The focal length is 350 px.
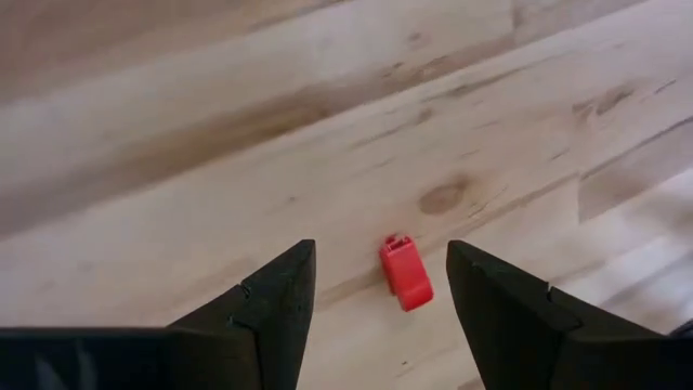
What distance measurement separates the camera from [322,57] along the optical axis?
154 millimetres

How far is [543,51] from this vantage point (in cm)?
19.2

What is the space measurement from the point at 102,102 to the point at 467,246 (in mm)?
140

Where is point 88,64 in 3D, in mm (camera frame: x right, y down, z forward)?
(-95, -49, 126)

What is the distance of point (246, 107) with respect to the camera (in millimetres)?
150

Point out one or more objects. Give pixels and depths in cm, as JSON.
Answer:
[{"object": "stapler", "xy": [406, 272], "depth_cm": 18.3}]

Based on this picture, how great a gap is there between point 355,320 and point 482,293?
140 millimetres

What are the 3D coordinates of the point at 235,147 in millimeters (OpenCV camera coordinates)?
(-50, -22, 154)

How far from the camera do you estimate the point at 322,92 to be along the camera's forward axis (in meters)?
0.159

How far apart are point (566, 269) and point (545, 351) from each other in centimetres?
24.3

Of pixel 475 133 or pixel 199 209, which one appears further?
pixel 475 133

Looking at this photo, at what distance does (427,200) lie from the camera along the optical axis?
0.198 metres

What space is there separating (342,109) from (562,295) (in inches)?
4.79

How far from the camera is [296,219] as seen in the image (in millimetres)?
174

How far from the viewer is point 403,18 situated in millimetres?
160

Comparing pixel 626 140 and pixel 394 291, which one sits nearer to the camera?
pixel 394 291

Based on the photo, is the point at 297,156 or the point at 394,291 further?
the point at 394,291

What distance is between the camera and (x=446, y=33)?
0.557 ft
